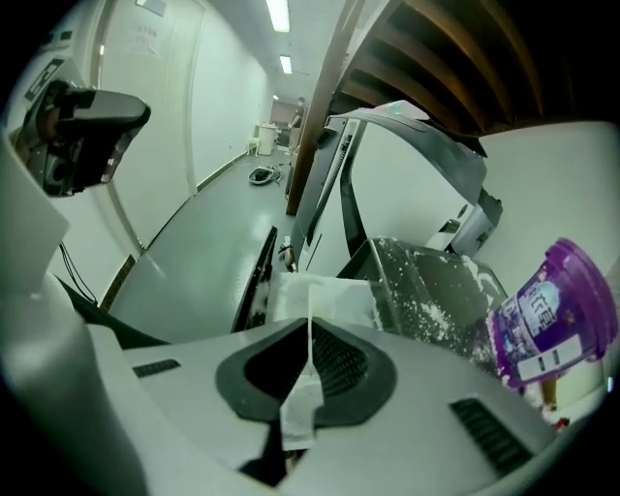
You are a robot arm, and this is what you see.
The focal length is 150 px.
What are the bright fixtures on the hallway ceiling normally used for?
They are used to light up the hallway.

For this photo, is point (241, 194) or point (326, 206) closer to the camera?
point (326, 206)

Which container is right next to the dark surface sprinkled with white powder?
A tilted purple tub is next to the powder-sprinkled dark surface.

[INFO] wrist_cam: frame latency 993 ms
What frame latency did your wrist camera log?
993 ms

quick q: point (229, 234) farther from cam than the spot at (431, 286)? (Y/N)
Y

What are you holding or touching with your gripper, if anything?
My gripper appears to be holding a thin white handle.

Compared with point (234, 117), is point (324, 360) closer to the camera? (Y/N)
Y

